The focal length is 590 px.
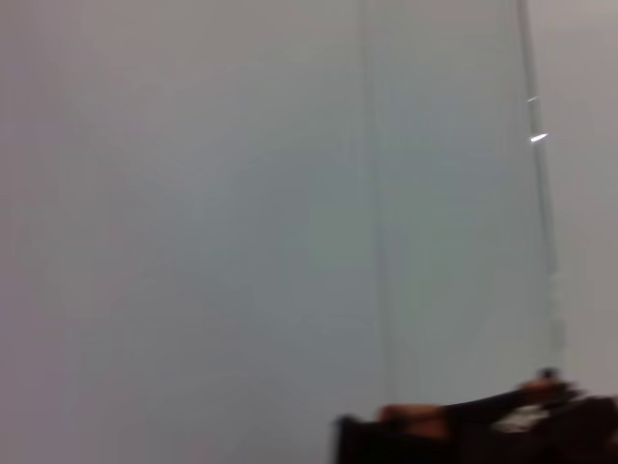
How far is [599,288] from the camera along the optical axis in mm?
862

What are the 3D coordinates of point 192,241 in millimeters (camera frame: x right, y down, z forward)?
(-106, 6, 566)

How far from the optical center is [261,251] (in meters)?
0.608

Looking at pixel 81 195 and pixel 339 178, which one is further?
pixel 339 178

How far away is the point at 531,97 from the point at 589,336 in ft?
1.233

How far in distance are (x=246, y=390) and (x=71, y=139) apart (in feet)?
0.934

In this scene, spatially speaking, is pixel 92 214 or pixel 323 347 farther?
pixel 323 347

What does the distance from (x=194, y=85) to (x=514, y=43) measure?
0.582m

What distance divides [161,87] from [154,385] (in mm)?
278

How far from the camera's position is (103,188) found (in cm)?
52.3

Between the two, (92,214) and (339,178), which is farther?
(339,178)

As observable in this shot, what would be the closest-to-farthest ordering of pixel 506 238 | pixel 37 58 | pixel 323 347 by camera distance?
pixel 37 58, pixel 323 347, pixel 506 238

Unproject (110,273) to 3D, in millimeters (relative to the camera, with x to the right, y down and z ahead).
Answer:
(-168, 34, 519)

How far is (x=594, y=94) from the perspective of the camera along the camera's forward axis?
868 mm

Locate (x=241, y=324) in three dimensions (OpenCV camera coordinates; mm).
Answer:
(-60, 90, 586)

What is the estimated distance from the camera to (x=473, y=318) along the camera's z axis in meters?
0.800

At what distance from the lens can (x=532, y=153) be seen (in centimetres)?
92.7

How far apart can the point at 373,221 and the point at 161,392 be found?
0.318 m

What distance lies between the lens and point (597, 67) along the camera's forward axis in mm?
865

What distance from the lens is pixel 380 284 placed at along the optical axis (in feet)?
2.315

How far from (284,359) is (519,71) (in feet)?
2.033

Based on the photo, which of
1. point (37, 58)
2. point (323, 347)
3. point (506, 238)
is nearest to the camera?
point (37, 58)

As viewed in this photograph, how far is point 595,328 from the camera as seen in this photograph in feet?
2.840
